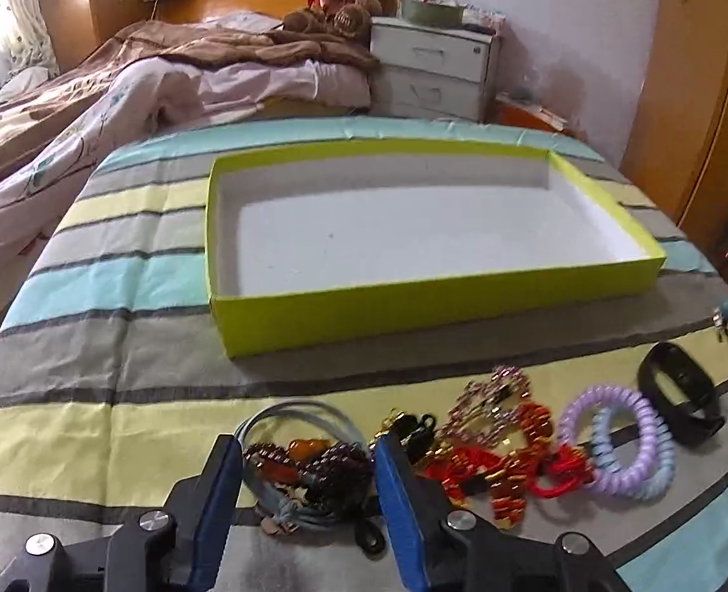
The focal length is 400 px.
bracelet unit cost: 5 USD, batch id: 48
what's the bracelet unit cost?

The bracelet unit cost is 5 USD.

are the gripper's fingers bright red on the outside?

No, the gripper's fingers are blue and black.

Work out how far the striped bedcover at (90, 356) is from the camera's viewpoint. Reply in plain English.

In camera coordinates, the striped bedcover at (90, 356) has a depth of 15.0 cm.

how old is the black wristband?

can't tell from a photo

I need the actual distance from the striped bedcover at (90, 356) to the empty lime-green tray at (443, 318), not the on-screen one. Reply in plain English.

Measured in 3D, the distance from the striped bedcover at (90, 356) to the empty lime-green tray at (443, 318) is 16.8 cm.

How much distance separates the camera from the empty lime-green tray at (443, 318)? Reply in plain English.

The empty lime-green tray at (443, 318) sits 18.2 cm from the camera.

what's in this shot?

A gripper with two fingers is over a row of bracelets and coiled bands on a striped cloth, with an empty open box behind them and another bed and a white drawer unit in the background.

